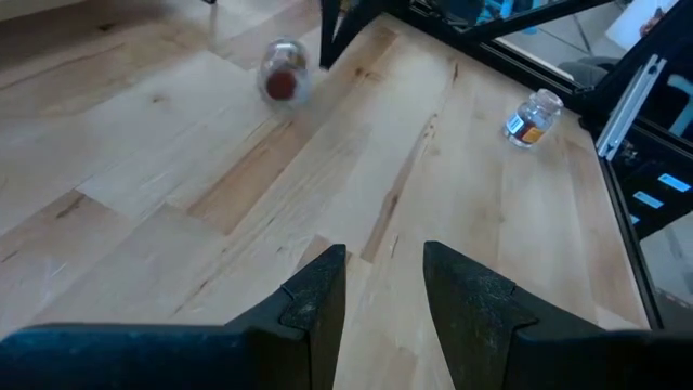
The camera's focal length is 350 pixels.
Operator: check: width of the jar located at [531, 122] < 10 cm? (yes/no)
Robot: Yes.
